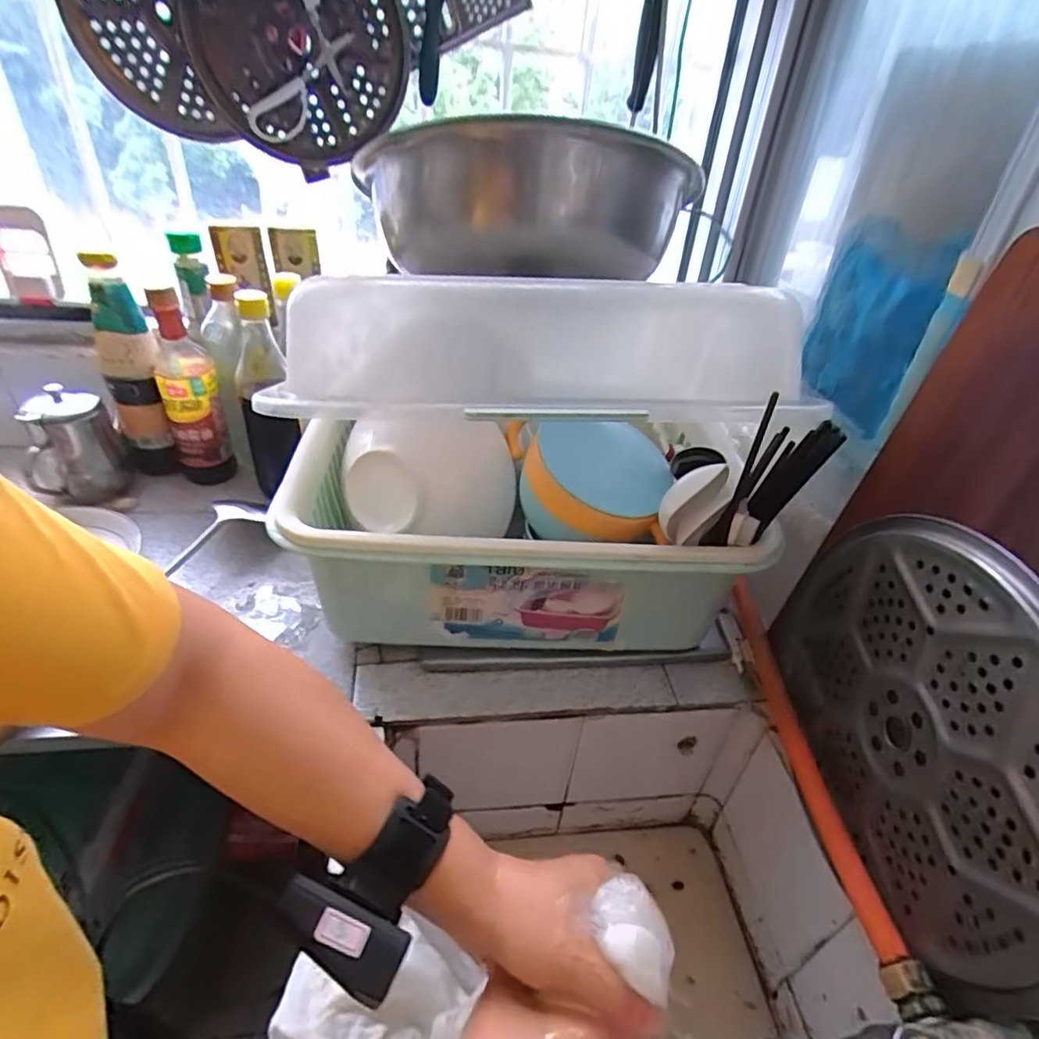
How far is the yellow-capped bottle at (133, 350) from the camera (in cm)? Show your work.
Opposite edges: (108, 252), (149, 474)
Actual size ≈ 26.4 cm
Size in the image = √((149 - 108)² + (474 - 252)²) = 226 px
Focal length ≈ 590 px
Distance from the camera = focal length · actual size / size in the image = 590 · 26.4 / 226 = 68.9 cm
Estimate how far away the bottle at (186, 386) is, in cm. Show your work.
Opposite edges: (159, 289), (218, 484)
Actual size ≈ 24.3 cm
Size in the image = √((218 - 159)² + (484 - 289)²) = 204 px
Distance from the camera = focal length · actual size / size in the image = 590 · 24.3 / 204 = 70.3 cm
